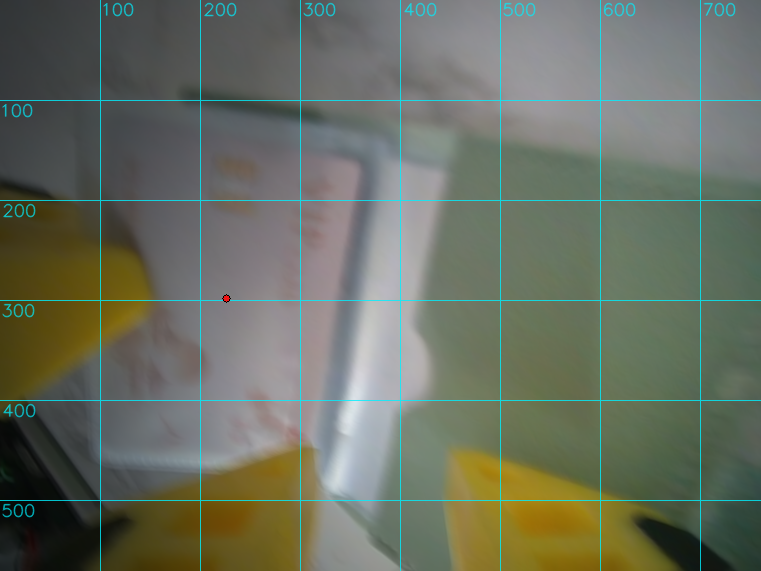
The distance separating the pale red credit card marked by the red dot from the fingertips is 5.3 cm.
